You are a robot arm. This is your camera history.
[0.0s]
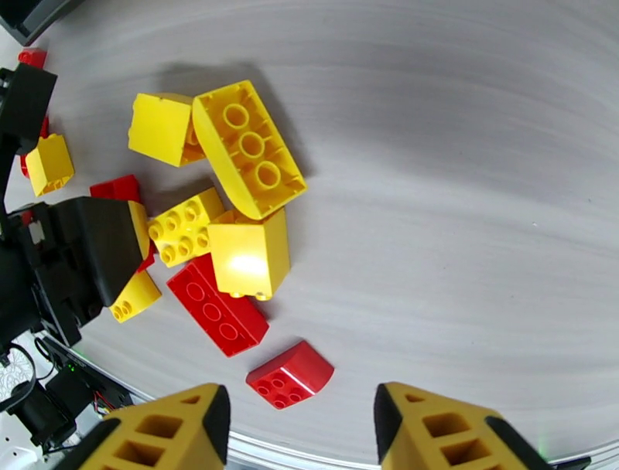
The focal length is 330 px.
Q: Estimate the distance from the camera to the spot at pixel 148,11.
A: The spot at pixel 148,11 sits about 5.9 in away.
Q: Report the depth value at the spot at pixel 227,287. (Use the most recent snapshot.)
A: The camera is 6.6 in from the spot at pixel 227,287.
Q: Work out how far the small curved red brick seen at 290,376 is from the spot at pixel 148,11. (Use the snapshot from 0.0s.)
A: Close to 10.3 in.
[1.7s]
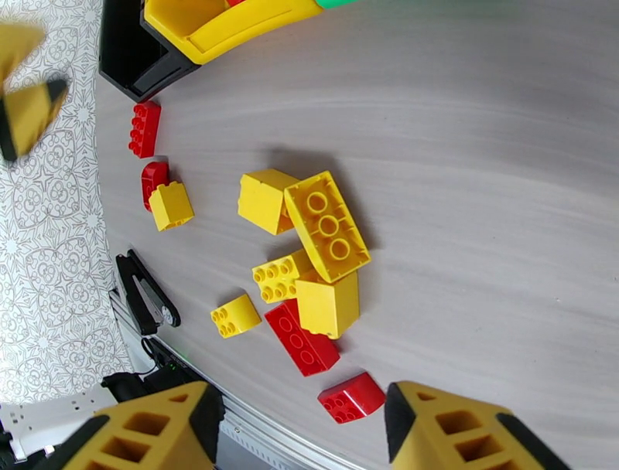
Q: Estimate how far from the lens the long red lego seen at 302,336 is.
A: 9.8 in from the camera.
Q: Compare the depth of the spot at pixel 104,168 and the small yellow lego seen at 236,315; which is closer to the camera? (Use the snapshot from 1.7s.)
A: That's the small yellow lego seen at 236,315.
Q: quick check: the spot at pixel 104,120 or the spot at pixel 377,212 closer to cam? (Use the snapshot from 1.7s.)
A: The nearer one is the spot at pixel 377,212.
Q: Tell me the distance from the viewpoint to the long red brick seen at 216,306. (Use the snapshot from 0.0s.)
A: That's 7.4 in.
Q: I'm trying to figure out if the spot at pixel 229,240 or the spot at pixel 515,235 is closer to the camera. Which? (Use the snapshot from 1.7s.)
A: I'd say the spot at pixel 515,235.
